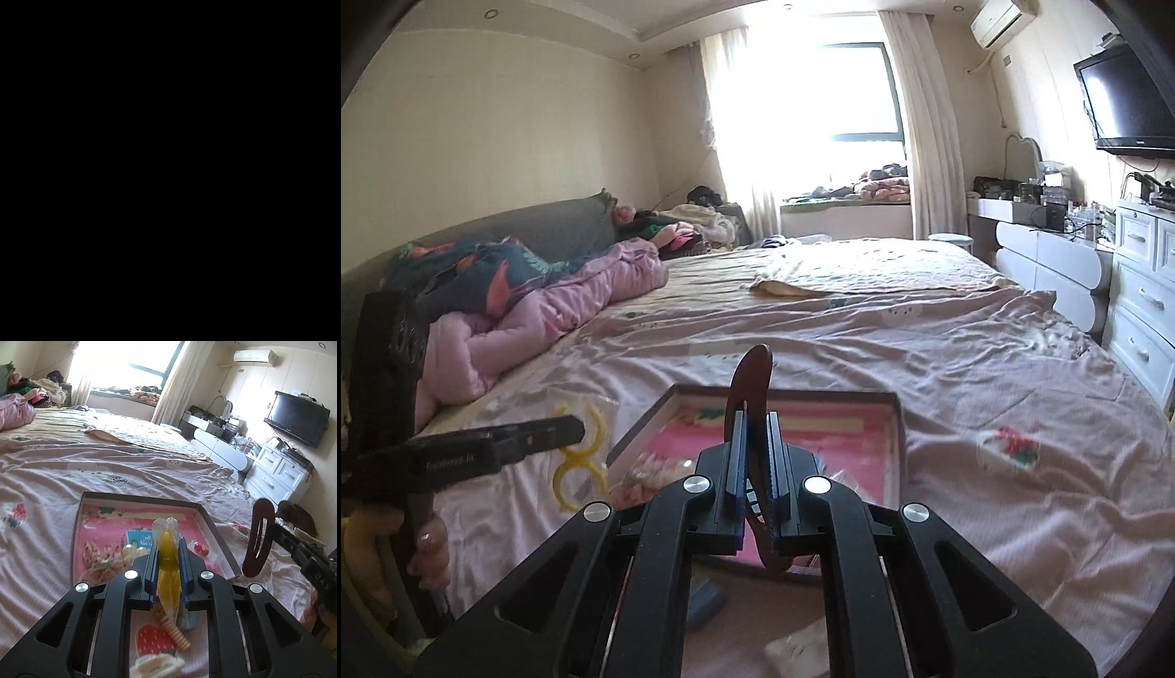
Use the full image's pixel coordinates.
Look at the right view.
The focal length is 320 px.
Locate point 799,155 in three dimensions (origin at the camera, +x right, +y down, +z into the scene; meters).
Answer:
(0.433, -1.847, 2.769)

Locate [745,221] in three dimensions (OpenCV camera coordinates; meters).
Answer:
(-0.079, -1.090, 2.723)

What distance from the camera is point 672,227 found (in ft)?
6.780

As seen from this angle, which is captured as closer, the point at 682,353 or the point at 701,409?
the point at 701,409

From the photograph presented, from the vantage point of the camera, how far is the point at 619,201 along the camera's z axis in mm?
2420

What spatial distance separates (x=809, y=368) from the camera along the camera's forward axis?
49.7 centimetres

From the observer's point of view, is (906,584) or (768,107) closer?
(906,584)

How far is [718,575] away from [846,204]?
113.34 inches

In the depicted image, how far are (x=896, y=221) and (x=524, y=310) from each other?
2.743 m

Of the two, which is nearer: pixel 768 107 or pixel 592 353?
pixel 592 353

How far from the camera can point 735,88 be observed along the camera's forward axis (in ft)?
7.500

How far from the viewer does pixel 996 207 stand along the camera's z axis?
5.247 feet

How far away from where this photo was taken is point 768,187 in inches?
103.07

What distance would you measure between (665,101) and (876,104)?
2.179 meters

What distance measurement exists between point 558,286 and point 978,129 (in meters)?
3.234

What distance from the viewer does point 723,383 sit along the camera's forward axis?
507 millimetres

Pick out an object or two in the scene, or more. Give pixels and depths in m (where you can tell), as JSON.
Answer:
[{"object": "small clear packet", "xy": [794, 648]}, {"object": "long brown hair clip", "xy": [750, 385], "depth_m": 0.128}, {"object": "pink quilt", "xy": [549, 309], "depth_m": 0.838}, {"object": "box", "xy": [899, 432], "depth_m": 0.299}]

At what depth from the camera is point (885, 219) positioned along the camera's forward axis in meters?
2.496
